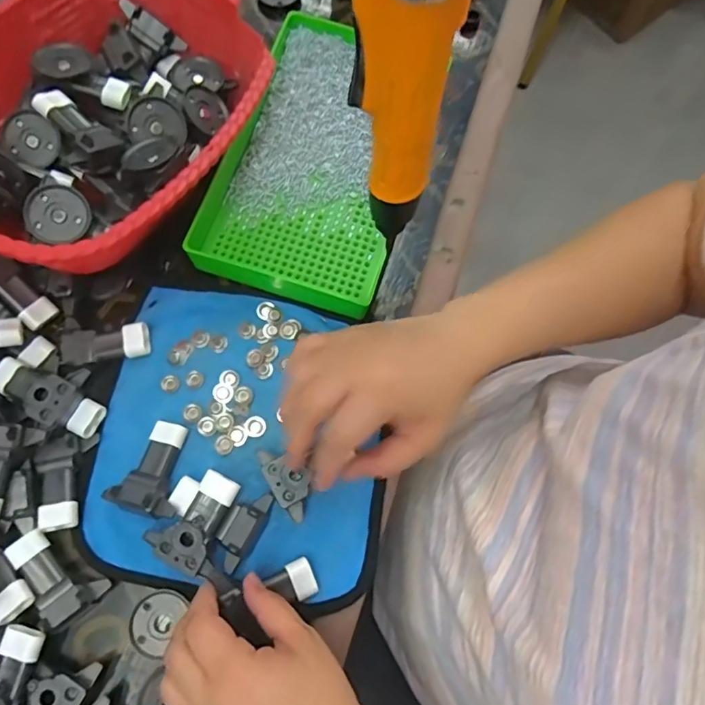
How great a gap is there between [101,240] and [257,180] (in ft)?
0.516

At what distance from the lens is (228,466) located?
374 mm

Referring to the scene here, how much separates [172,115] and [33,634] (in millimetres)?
373

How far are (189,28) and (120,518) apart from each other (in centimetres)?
40.0

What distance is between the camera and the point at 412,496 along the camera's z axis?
16.13 inches

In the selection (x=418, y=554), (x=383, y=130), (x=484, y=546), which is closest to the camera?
(x=383, y=130)

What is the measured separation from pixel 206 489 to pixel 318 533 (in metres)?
0.085

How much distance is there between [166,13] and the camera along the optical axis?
1.461ft

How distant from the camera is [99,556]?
344mm

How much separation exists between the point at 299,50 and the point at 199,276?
0.219 meters

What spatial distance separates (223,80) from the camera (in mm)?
455

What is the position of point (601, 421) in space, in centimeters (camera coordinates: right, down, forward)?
(12.7, 3.6, 27.5)

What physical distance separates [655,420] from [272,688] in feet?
0.746

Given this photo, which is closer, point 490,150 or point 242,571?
point 242,571

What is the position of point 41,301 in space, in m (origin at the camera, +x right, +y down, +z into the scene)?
(-0.233, -0.038, 0.382)

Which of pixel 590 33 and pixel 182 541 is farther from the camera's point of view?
pixel 590 33

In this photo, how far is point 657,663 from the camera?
203 millimetres

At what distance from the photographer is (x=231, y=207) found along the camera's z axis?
429 mm

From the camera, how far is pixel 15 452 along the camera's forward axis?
1.080 feet

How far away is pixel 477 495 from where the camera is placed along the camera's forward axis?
0.349m

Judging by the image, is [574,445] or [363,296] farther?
[363,296]

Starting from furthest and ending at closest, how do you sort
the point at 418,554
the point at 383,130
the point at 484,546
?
the point at 418,554 > the point at 484,546 > the point at 383,130

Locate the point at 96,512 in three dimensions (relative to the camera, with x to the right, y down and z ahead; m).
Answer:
(-0.179, 0.112, 0.349)
